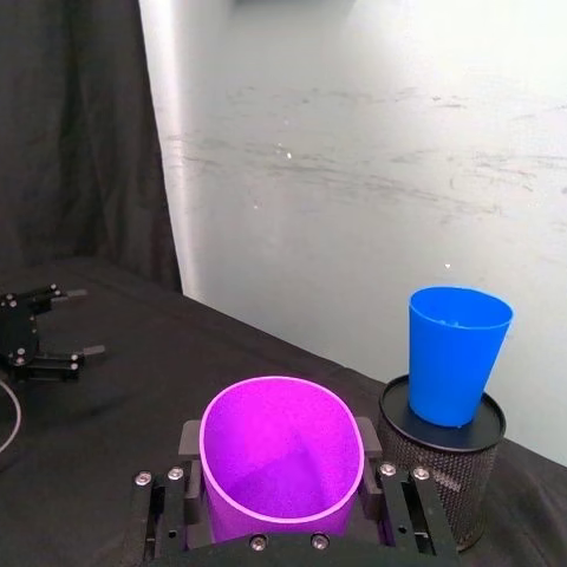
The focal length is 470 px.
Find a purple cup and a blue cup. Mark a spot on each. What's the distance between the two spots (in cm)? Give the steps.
Purple cup: pixel (282, 457), depth ~ 17.1 cm
Blue cup: pixel (463, 357), depth ~ 28.3 cm
Difference across the image ~ 12.2 cm
Depth difference = 28.3 - 17.1 = 11.2 cm
Straight-line distance = sqrt(difference across the image**2 + depth difference**2) = sqrt(12.2**2 + 11.2**2) = 16.6 cm
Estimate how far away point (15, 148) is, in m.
0.821
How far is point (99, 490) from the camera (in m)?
0.387
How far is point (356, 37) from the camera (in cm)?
70.9
